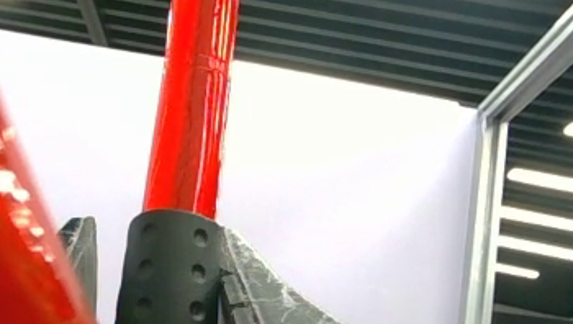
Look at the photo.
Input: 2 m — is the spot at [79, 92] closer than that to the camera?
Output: yes
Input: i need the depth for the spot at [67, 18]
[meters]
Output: approximately 3.189 m
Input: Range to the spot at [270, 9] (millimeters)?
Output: approximately 2911 mm
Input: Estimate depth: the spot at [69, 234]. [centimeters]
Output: approximately 12.9 cm
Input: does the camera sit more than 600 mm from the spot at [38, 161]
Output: yes
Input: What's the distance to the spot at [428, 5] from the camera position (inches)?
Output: approximately 108.5 in
